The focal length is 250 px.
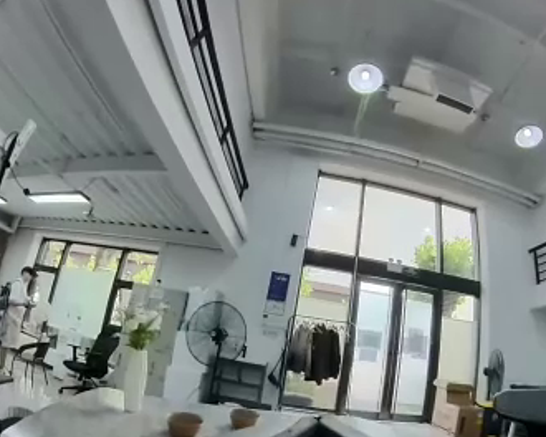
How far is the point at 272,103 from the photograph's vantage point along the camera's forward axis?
5.136 meters

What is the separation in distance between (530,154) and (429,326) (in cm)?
461.6

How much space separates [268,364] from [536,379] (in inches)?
209.88

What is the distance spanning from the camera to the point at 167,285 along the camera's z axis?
3963mm

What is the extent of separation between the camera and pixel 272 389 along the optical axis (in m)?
3.038

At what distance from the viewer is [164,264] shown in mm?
4171

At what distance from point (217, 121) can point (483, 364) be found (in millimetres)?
5714

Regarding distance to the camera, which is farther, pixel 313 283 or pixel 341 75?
pixel 341 75

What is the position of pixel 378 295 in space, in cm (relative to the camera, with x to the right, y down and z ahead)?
(181.3, 127.2, 392.9)

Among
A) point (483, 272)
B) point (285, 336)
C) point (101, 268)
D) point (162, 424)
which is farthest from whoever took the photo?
point (101, 268)

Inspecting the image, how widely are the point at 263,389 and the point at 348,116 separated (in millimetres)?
5470

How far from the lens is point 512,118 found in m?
3.742

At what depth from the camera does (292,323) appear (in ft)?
11.621

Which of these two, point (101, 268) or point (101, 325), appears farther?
point (101, 268)

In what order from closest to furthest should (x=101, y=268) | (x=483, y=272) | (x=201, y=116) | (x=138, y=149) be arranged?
(x=201, y=116)
(x=138, y=149)
(x=483, y=272)
(x=101, y=268)

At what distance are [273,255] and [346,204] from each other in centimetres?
182.1

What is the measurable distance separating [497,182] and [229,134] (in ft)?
17.200

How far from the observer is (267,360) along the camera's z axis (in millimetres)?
3254

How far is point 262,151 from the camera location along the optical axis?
5.220 metres

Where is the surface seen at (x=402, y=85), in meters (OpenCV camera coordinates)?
(2.037, -2.357, 3.895)

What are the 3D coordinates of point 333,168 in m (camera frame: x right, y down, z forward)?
(1.173, -1.036, 5.066)

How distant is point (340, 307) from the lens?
151.70 inches

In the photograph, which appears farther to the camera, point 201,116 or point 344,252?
point 344,252
